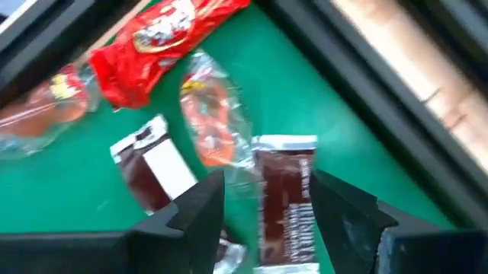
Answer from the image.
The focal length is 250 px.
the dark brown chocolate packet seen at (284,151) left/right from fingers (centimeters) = right: 0.8
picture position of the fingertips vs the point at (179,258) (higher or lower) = higher
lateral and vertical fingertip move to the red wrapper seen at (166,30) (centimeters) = left: 4.8, up: 6.2
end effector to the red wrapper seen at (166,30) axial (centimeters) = 2.8
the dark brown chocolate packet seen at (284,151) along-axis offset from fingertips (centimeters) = 2.0
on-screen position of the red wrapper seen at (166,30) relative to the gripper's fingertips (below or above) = above
